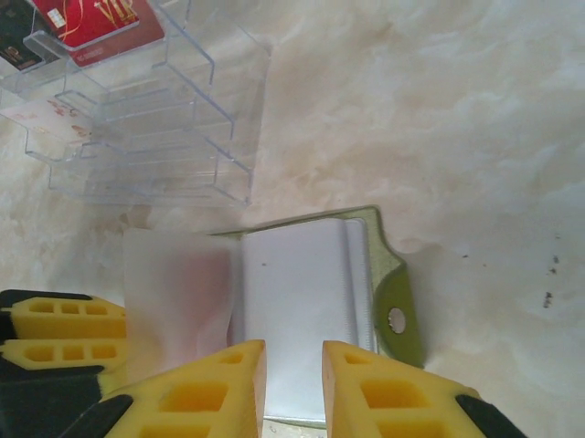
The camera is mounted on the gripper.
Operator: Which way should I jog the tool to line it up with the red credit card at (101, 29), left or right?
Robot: left
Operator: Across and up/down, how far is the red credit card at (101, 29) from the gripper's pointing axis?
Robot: left 4.2 inches, up 3.3 inches
